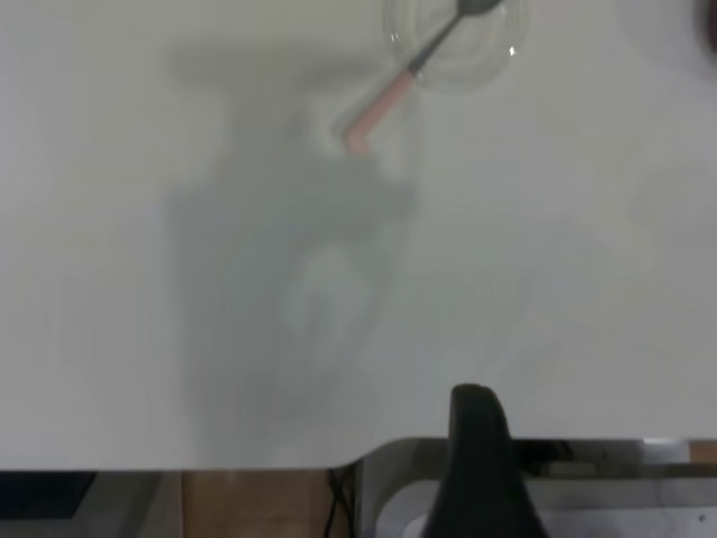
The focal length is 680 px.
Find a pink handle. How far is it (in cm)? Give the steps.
Location: (362, 126)
Edge pixels: (349, 152), (401, 73)
Size in pixels = √((401 - 349)² + (152 - 73)²) = 95 px
True size ≈ 6.1 cm
Depth = focal length · true size / size in pixels = 680 · 6.1 / 95 = 43.7 cm
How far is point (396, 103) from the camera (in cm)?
45.8
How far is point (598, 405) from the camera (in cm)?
51.9
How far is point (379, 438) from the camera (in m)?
0.51
